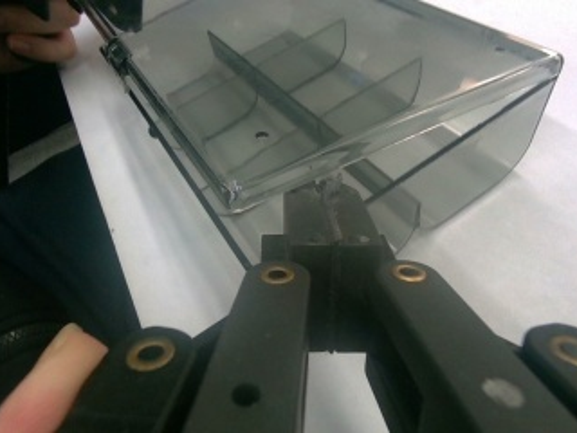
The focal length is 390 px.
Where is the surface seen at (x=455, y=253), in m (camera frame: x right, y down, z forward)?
(0.063, 0.014, 0.147)

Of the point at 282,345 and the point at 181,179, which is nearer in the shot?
the point at 282,345

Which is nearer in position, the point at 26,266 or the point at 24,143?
the point at 26,266

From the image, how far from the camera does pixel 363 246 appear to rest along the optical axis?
3.09 inches

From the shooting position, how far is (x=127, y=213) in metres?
0.19

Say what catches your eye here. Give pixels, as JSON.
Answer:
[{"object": "box", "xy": [332, 100]}]

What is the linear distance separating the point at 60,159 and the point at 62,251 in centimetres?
11.9

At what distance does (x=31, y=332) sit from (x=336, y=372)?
0.19 meters

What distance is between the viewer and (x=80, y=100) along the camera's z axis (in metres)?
0.27

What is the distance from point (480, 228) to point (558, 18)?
0.15 metres

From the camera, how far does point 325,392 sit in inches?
4.97

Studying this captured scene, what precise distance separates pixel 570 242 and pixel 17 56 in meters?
0.36

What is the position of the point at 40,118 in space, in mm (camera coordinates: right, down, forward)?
(-784, -311, 1233)

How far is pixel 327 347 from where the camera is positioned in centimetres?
8.2

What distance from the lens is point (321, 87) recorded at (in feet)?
0.69

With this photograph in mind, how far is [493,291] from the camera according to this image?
13.5 cm

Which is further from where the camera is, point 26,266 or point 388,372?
point 26,266

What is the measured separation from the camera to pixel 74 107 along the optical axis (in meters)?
0.27
